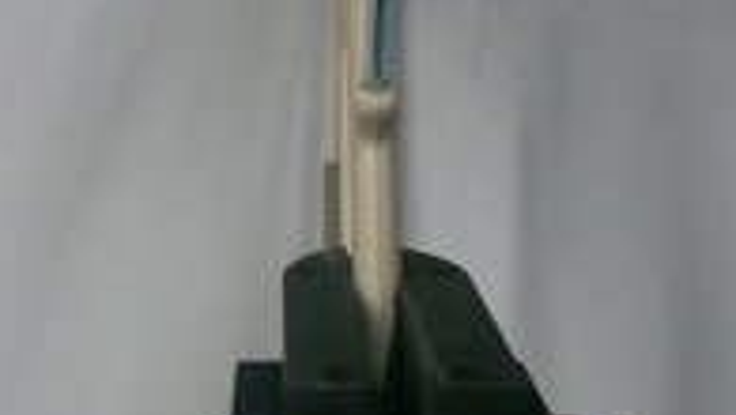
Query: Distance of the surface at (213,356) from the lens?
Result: Approximately 258 mm
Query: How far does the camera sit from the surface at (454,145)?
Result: Approximately 279 mm
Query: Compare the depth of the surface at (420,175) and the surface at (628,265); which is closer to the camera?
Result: The surface at (628,265)
